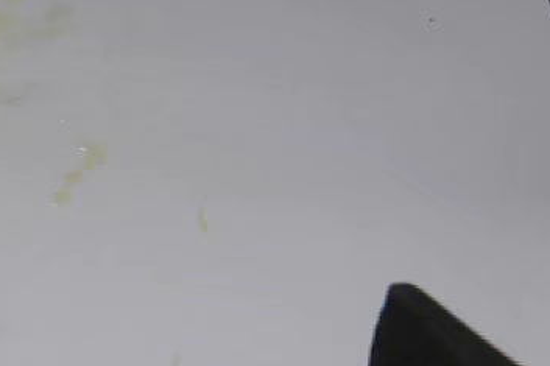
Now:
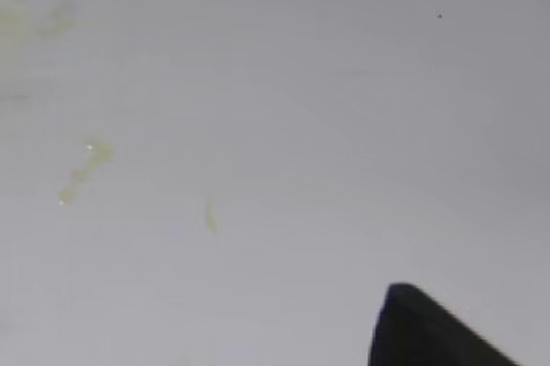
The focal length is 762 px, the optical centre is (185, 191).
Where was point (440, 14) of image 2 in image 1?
[431, 18]
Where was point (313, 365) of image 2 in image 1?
[306, 365]
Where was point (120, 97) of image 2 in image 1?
[114, 99]
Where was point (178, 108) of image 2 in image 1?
[171, 110]
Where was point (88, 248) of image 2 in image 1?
[81, 249]
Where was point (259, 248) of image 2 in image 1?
[252, 249]
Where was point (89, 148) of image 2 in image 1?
[83, 150]
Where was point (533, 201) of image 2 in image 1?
[524, 203]
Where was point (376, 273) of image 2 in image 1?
[368, 274]
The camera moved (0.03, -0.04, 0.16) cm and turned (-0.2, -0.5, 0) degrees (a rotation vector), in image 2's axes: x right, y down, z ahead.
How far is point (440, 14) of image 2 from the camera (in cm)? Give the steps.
Same point in image 1: (431, 18)
Lens distortion: small
Without the rotation = (431, 18) rotated by (0.2, 0.5, 0) degrees = (439, 15)
Parallax in x = 439 - 440 = -1 px, too small to triangulate
Estimated depth ≈ 48.8 cm
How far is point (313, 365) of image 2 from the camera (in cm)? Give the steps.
Same point in image 1: (306, 365)
Lens distortion: small
Without the rotation = (306, 365) rotated by (0.2, 0.5, 0) degrees = (313, 362)
Parallax in y = 362 - 365 = -3 px, too small to triangulate
Estimated depth ≈ 33.9 cm
